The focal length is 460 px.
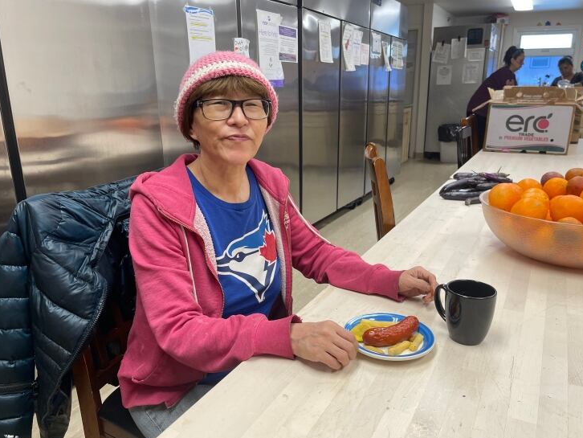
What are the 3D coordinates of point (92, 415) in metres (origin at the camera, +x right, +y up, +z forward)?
(-0.47, -0.47, 1.09)

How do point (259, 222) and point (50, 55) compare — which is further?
point (50, 55)

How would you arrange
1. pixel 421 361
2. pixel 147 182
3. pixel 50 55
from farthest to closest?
pixel 50 55
pixel 147 182
pixel 421 361

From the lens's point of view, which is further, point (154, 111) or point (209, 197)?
point (154, 111)

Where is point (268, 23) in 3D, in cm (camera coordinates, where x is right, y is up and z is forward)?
(-15, 126, 300)

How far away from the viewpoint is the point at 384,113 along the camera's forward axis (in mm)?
5327

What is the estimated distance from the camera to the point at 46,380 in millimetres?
1000

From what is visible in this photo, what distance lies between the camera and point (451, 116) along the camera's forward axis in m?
7.64

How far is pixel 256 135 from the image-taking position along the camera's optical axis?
3.75 ft

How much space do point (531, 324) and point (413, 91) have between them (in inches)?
293

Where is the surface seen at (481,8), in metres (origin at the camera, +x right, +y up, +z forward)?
(3.35, 3.71, 8.25)

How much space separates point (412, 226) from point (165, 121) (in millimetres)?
1396

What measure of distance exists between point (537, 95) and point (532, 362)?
2.47 metres

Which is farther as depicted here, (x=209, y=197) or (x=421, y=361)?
(x=209, y=197)

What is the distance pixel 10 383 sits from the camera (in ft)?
3.34

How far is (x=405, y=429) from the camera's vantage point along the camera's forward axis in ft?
2.19

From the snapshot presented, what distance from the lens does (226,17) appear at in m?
2.61

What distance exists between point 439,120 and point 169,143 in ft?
20.6

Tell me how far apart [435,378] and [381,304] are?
0.92 feet

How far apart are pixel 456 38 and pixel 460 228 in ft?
22.1

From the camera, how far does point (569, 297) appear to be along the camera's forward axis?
42.0 inches

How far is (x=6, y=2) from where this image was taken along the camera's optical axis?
5.19ft

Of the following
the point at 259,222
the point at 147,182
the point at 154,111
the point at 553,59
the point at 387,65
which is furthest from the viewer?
the point at 553,59
